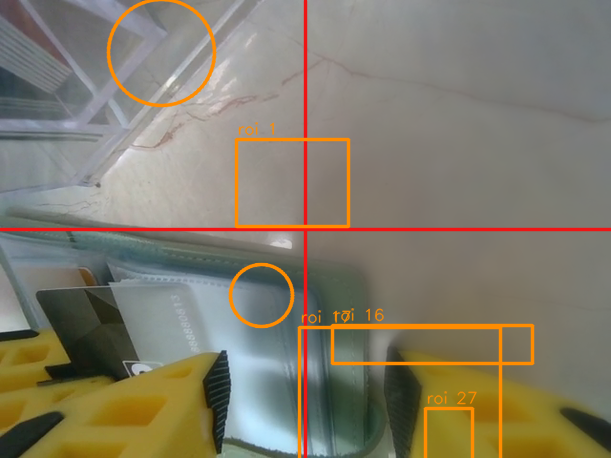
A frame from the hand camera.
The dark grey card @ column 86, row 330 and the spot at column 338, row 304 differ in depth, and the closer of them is the spot at column 338, row 304.
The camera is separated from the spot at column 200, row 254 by 11cm.
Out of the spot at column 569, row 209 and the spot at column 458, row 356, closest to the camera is the spot at column 569, row 209.
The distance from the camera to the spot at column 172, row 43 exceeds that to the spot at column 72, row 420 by 2cm.
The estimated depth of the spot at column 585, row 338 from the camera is 7cm.
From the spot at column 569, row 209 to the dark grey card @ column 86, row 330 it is 13cm.
